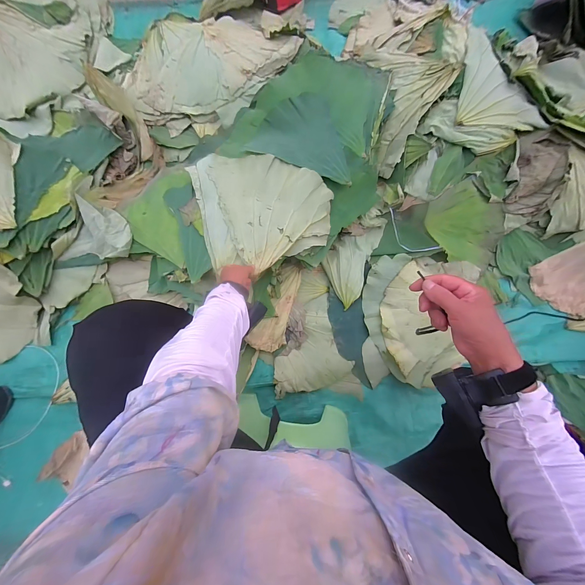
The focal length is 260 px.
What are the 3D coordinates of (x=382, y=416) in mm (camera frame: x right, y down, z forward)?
(255, 350, 737)

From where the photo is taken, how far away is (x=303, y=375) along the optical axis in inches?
28.91

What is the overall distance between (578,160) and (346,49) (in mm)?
780

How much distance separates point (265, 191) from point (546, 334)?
91.0cm

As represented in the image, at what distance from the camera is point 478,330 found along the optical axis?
304mm

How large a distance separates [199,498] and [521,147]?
1.06 metres

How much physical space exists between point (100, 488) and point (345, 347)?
68.1 cm

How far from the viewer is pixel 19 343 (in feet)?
2.36

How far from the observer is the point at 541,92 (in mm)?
698

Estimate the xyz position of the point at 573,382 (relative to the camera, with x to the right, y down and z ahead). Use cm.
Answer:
(81.3, 26.0, 75.5)

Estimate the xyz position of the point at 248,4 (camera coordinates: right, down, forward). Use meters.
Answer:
(-0.149, -0.961, 0.872)

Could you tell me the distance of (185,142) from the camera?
77.0cm

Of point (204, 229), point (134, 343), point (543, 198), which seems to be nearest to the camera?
point (134, 343)

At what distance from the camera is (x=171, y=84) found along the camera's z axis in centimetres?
75.9

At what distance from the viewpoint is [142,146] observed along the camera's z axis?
764 millimetres

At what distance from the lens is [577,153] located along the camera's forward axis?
2.246 feet

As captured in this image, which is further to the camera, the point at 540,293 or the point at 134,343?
the point at 540,293

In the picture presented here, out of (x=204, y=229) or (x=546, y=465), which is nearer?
(x=546, y=465)

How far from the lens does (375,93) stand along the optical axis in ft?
2.43

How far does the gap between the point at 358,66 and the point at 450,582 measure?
1.03m

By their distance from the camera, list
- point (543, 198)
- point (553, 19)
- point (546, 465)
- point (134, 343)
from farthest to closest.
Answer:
point (553, 19) → point (543, 198) → point (134, 343) → point (546, 465)

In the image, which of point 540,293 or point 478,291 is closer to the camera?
point 478,291

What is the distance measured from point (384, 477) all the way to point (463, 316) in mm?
201
